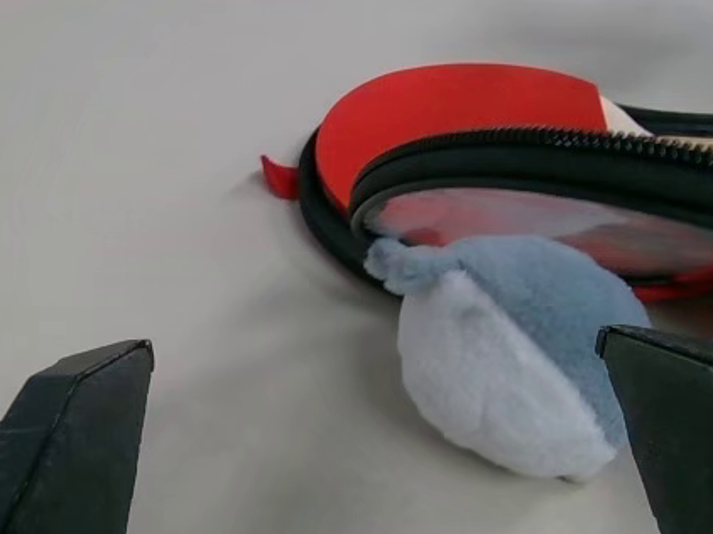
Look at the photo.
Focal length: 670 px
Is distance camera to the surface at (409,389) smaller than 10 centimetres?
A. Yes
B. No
B
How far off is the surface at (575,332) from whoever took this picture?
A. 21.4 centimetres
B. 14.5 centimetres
B
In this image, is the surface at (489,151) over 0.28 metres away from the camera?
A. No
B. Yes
A
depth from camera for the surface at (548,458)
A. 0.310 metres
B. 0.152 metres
B
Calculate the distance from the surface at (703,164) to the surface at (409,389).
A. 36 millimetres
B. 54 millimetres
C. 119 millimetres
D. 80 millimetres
D
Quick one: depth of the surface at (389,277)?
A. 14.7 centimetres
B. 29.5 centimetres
A
